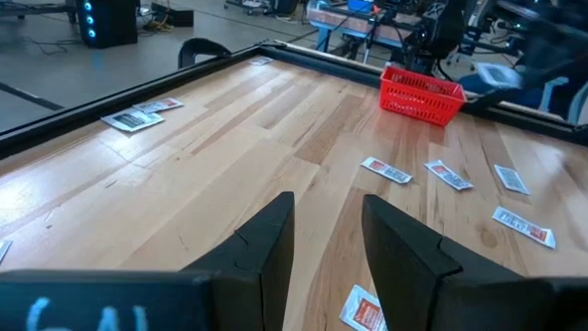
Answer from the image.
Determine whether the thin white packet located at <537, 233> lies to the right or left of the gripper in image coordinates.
right
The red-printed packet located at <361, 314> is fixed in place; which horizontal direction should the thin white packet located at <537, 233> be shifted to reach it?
left
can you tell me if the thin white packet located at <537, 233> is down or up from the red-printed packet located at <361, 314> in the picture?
up
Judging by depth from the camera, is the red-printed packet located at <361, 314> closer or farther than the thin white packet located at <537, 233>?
closer
